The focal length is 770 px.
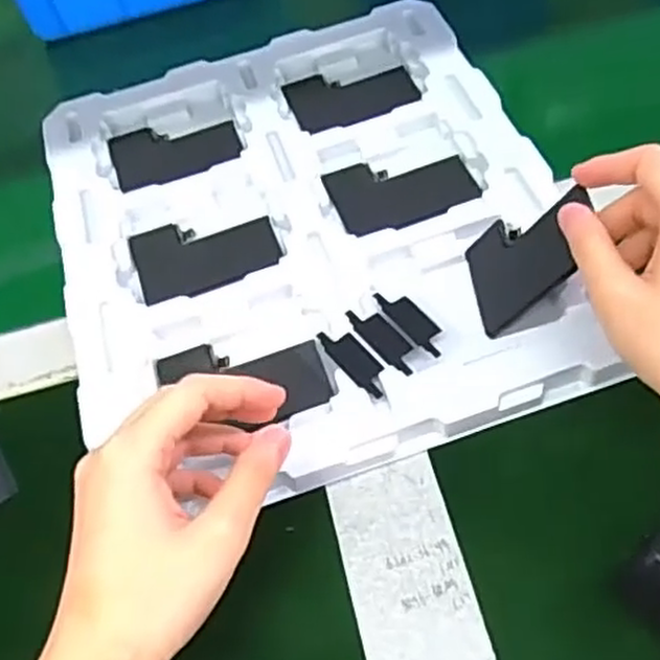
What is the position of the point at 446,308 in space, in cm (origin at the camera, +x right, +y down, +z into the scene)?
(6.0, -1.1, 39.1)

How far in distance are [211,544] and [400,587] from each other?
0.312ft

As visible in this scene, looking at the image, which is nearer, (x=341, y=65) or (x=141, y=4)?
(x=341, y=65)

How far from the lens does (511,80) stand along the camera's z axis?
0.979m

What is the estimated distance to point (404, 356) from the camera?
36.8 centimetres

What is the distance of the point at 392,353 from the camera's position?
0.369 meters

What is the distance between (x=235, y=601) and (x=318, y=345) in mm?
125

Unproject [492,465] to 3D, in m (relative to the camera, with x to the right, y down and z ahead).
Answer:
(0.075, 0.063, 0.351)

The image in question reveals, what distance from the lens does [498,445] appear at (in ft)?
1.169

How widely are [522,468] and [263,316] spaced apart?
151mm

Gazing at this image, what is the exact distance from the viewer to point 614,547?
1.014 ft

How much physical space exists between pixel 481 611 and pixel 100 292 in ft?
0.829

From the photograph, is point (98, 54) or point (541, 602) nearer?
point (541, 602)

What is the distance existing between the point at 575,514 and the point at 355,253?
0.570 feet

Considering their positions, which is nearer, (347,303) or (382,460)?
(382,460)

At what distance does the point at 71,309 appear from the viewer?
41.4 centimetres

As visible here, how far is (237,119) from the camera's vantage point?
0.489 meters

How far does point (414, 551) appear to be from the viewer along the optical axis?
0.333 meters

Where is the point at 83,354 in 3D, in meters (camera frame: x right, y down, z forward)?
(-0.128, 0.013, 0.402)

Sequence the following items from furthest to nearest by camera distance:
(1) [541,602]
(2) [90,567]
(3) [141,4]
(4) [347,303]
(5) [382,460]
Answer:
(3) [141,4] > (4) [347,303] > (5) [382,460] > (1) [541,602] > (2) [90,567]

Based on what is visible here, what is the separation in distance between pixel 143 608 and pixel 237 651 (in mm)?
74

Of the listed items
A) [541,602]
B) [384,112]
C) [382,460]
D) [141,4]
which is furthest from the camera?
[141,4]

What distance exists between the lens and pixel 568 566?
0.313m
